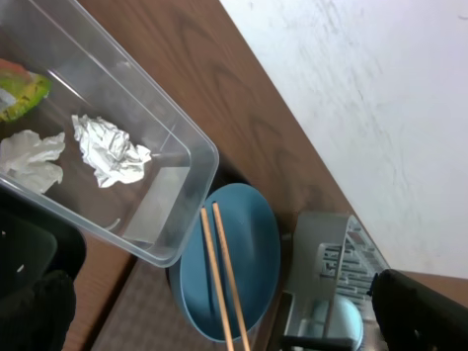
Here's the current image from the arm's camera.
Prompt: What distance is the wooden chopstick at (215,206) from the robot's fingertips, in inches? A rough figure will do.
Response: 14

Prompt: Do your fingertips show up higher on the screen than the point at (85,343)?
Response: yes

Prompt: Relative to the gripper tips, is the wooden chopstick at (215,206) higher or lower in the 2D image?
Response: higher

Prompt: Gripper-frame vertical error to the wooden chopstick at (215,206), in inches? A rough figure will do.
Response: 6 down

